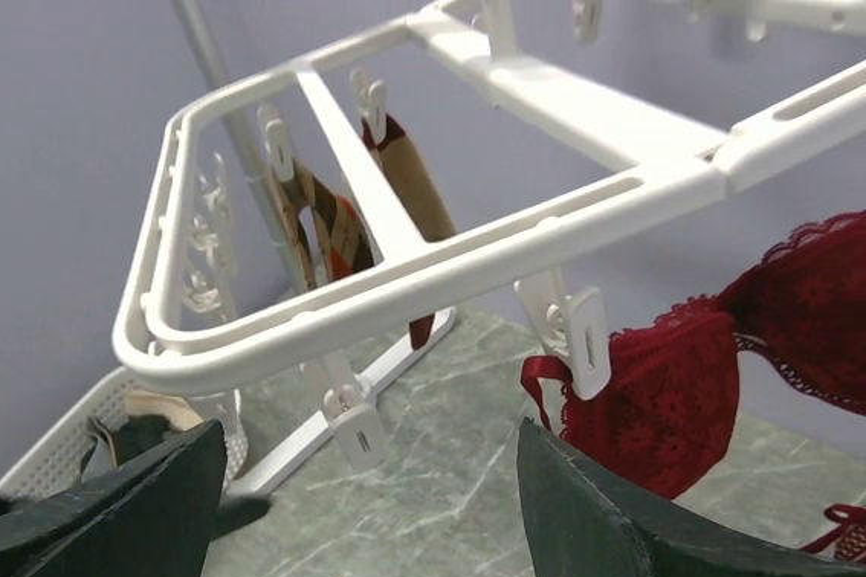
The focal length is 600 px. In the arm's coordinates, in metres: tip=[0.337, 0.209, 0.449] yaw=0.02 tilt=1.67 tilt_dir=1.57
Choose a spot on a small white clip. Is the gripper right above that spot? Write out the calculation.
Small white clip: at (371, 95)
Where the gripper would land: below the picture
Gap right in the picture ≈ -0.023 m
Gap up in the picture ≈ 0.352 m
Picture right, in the arm's axes = (cos(yaw), sin(yaw)) = (cos(0.02), sin(0.02)) = (1.000, 0.020)
Picture up, in the arm's axes = (-sin(yaw), cos(yaw)) = (-0.020, 1.000)
Move = gap right * picture right + gap up * picture up = -0.023 * (1.000, 0.020) + 0.352 * (-0.020, 1.000) = (-0.030, 0.352) m
Target = tip + move = (0.337, 0.209) + (-0.030, 0.352) = (0.307, 0.561) m
Distance to move = sqrt((-0.030)^2 + 0.352^2) = 0.353 m
Lined up (within 0.02 m)? 0.353 >= 0.02, so no
